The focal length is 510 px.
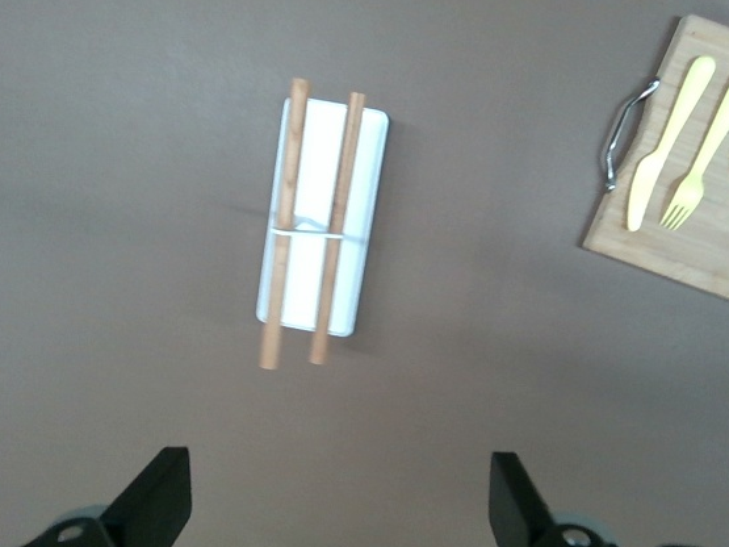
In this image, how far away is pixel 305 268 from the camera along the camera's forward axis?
0.517m

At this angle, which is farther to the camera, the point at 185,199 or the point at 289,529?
the point at 289,529

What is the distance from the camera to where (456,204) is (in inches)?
21.24

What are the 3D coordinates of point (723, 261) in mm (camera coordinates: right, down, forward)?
(379, -13, 528)

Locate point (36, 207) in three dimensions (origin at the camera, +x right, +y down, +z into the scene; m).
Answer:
(-0.356, -0.072, 0.556)

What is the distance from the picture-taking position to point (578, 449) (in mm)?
587

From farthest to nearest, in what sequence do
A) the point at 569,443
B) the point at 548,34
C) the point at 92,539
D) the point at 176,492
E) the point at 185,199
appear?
1. the point at 569,443
2. the point at 185,199
3. the point at 548,34
4. the point at 176,492
5. the point at 92,539

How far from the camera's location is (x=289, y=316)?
0.537 m

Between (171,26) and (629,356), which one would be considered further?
(629,356)

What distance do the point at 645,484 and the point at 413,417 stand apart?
293 mm

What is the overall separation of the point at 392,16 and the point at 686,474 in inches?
24.11

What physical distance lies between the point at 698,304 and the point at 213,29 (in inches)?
23.19

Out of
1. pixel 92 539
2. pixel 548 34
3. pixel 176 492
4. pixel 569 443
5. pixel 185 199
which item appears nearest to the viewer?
pixel 92 539

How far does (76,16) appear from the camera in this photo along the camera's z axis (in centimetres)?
51.8

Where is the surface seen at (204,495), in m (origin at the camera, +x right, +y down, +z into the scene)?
(-0.196, 0.271, 0.616)

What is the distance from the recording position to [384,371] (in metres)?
0.578

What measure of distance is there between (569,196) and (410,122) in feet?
0.603

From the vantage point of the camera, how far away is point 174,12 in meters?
0.514

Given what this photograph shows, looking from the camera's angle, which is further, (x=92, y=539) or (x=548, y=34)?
(x=548, y=34)

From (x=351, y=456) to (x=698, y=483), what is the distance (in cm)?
41.6

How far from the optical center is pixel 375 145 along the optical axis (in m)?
0.525

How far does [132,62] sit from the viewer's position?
525 mm

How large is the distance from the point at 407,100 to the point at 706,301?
39.1 cm
